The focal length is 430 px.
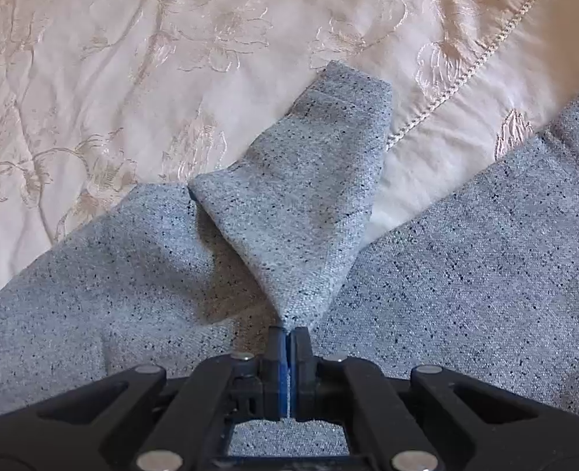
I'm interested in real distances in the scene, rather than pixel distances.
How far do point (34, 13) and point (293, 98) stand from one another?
42.1 cm

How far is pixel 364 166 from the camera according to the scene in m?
0.221

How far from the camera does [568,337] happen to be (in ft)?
0.557

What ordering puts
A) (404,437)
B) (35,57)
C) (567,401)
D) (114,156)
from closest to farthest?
(404,437), (567,401), (114,156), (35,57)

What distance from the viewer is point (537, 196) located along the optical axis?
197 millimetres

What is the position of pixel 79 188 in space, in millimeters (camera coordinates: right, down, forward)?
(-156, -35, 294)

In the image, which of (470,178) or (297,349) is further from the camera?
(470,178)

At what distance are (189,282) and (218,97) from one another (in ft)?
0.467

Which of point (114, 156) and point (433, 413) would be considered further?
point (114, 156)

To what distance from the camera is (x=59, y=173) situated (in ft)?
1.005

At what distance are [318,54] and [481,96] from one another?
0.109 m

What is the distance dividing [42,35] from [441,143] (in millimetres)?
439

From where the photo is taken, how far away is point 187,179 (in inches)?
10.52

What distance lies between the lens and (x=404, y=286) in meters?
0.204

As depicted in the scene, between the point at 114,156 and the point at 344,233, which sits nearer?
the point at 344,233

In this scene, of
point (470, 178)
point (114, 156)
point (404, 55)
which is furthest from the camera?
point (114, 156)

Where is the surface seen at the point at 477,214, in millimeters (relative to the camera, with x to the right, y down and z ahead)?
(95, -11, 205)

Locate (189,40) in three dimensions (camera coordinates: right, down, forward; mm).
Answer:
(-79, -155, 315)

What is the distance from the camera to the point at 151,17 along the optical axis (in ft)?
1.121

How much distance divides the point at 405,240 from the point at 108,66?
29.0 cm

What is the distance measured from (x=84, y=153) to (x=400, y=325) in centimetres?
26.0

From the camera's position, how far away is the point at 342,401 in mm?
94

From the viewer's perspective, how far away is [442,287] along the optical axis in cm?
19.9
